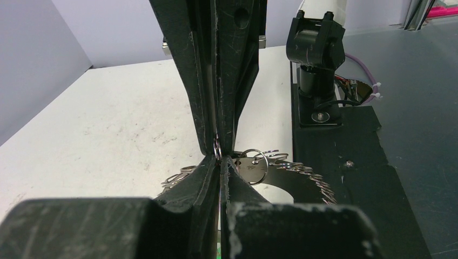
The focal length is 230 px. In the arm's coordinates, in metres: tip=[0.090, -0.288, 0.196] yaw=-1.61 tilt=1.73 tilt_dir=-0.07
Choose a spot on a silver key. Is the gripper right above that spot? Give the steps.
Silver key: pixel (249, 167)
Going straight down, the gripper lands at: (219, 158)
Offset right in the image ≈ 0.018 m
Offset up in the image ≈ 0.000 m
Image right, in the arm's axes = (cos(yaw), sin(yaw)) = (cos(-1.61), sin(-1.61)) = (-0.039, -0.999)
Image up, in the arm's axes = (-sin(yaw), cos(yaw)) = (0.999, -0.039)
Move = offset right · image right + offset up · image up = 0.018 · (-0.039, -0.999) + 0.000 · (0.999, -0.039) = (-0.001, -0.018) m
Target = tip + move = (0.090, -0.288) + (-0.001, -0.018) = (0.089, -0.306) m
Length of the move = √((-0.001)² + (-0.018)²) = 0.018 m
Lined up (within 0.02 m)? 0.018 < 0.02, so yes
